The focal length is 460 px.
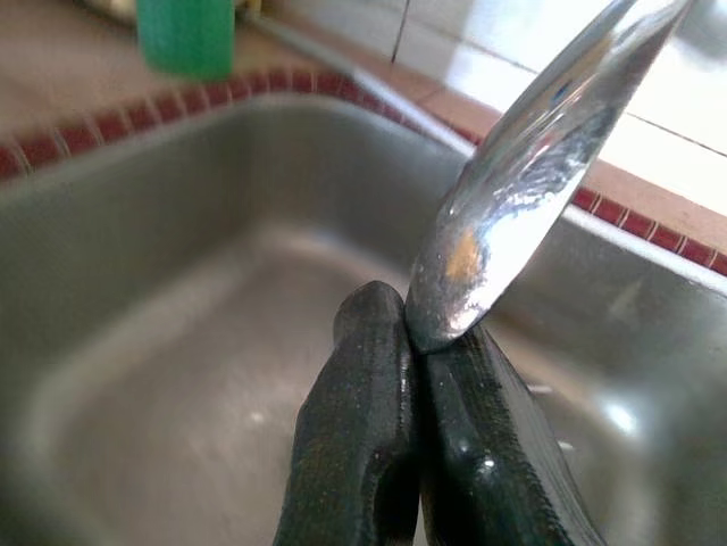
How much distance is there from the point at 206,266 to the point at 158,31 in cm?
16.8

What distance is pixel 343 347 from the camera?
72mm

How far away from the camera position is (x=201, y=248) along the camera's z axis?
0.356 m

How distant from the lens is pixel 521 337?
0.367 metres

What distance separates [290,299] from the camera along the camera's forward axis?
382 mm

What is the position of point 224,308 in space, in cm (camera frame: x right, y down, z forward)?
(-11.0, 3.3, 36.3)

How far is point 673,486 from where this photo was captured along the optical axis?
29.4 centimetres

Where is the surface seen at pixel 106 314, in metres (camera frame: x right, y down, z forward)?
(-0.169, 0.031, 0.302)

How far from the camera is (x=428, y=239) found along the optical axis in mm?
73

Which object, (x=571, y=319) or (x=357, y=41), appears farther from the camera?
(x=357, y=41)

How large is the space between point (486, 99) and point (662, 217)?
16.2cm

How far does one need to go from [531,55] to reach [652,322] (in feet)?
0.701

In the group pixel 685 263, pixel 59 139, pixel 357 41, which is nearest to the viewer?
pixel 59 139

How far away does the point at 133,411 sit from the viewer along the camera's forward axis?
29.5 cm

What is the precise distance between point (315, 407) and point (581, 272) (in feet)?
0.969

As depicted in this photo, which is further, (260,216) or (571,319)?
(260,216)

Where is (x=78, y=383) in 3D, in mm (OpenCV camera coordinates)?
(-183, 75, 294)

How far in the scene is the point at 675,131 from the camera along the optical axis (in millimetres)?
326

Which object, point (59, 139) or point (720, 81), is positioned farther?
point (720, 81)

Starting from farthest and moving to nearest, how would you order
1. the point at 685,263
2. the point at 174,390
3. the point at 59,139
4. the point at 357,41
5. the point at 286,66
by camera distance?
1. the point at 357,41
2. the point at 286,66
3. the point at 174,390
4. the point at 685,263
5. the point at 59,139

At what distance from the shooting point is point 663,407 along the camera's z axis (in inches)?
12.31

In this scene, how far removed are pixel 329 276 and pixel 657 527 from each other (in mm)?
287
